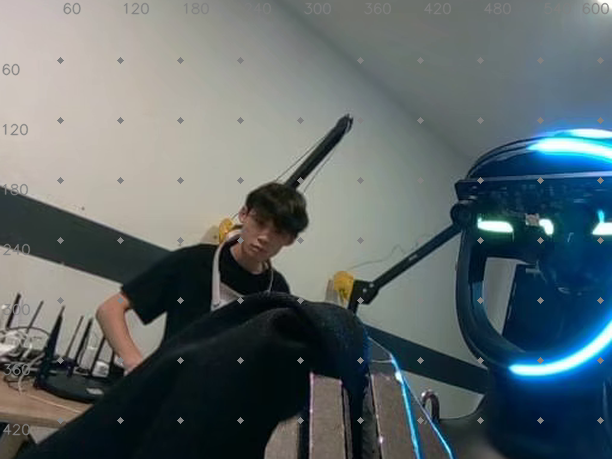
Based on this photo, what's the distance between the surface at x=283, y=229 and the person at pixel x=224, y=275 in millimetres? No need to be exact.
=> Roughly 213 mm
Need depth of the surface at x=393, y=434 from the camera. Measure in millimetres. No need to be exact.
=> Roughly 75 mm
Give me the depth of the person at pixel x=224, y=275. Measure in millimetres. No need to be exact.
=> Roughly 1287 mm
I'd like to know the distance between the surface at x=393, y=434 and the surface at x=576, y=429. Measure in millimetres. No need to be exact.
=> Roughly 206 mm
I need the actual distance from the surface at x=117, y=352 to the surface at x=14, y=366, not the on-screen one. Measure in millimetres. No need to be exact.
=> Roughly 356 mm
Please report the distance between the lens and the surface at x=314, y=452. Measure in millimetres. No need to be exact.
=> Roughly 72 mm
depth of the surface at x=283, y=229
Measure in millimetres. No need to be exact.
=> Roughly 1212 mm
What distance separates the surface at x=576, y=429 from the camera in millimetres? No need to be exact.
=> Roughly 232 mm
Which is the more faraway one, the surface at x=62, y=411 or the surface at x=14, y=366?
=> The surface at x=14, y=366
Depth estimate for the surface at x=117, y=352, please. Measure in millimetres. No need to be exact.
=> Roughly 1191 mm
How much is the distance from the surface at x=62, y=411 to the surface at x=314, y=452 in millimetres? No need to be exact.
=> Roughly 1243 mm
